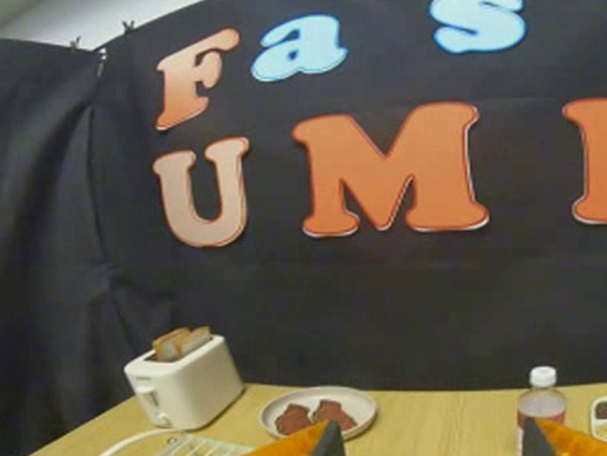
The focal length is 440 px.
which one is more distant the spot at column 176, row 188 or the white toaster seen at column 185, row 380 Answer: spot at column 176, row 188
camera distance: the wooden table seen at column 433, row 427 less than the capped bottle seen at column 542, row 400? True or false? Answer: False
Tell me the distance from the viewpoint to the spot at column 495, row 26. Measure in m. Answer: 0.664
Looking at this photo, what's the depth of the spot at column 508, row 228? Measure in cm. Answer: 68.7
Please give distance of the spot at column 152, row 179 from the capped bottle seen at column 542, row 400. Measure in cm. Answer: 97.5
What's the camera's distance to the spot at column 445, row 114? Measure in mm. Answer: 716
